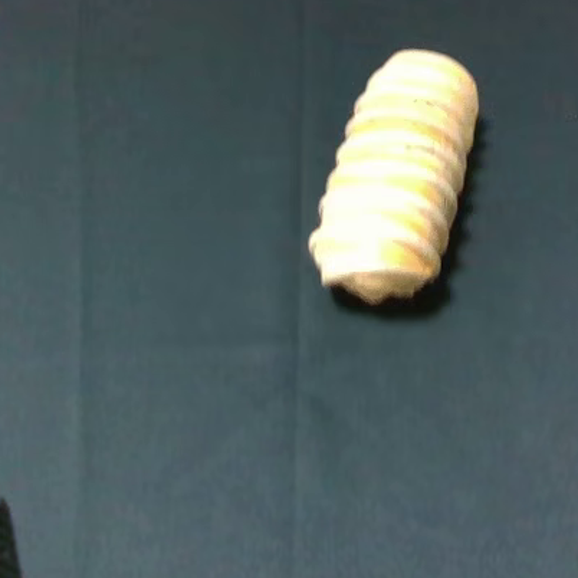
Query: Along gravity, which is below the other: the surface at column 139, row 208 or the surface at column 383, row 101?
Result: the surface at column 139, row 208
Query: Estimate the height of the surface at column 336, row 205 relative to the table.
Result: 31 millimeters
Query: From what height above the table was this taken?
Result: 351 millimeters
